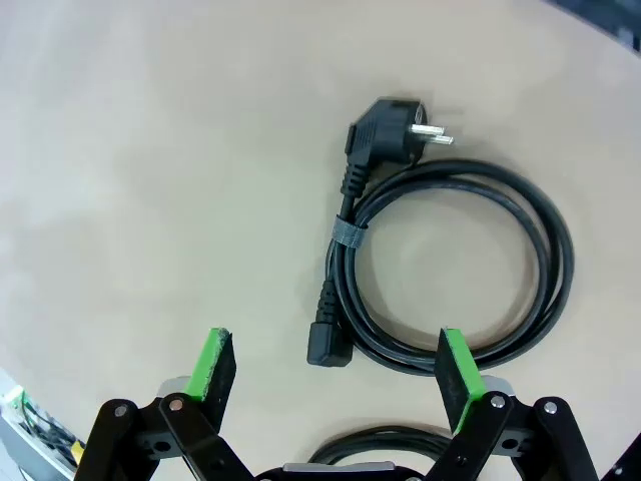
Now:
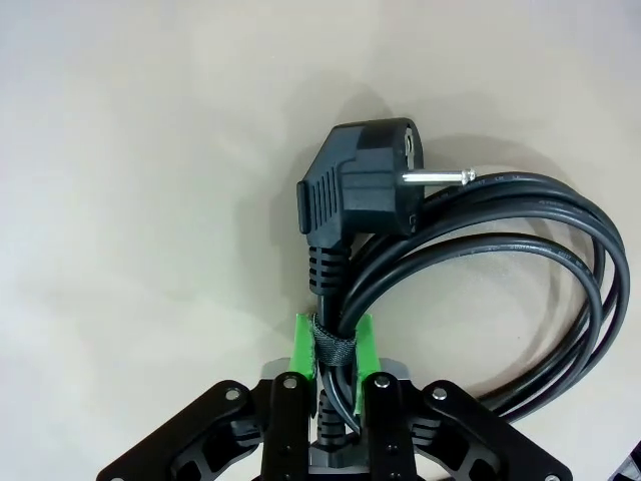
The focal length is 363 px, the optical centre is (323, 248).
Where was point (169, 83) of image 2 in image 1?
[270, 49]
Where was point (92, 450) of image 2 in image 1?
[110, 317]
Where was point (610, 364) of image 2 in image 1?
[563, 353]
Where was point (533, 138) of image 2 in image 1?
[491, 124]
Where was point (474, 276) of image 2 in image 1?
[436, 214]
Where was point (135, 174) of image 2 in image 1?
[234, 97]
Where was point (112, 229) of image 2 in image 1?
[207, 129]
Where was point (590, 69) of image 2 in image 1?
[545, 85]
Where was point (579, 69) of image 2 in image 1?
[535, 83]
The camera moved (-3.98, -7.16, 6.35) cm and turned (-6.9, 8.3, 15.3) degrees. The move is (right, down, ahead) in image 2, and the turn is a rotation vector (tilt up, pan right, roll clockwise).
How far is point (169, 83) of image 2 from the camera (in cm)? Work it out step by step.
Match in image 1: (270, 49)
Lens distortion: too large to triangulate
Estimated depth ≈ 12.0 cm
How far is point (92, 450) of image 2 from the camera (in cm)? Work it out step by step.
Match in image 1: (110, 317)
Lens distortion: too large to triangulate
Estimated depth ≈ 21.3 cm
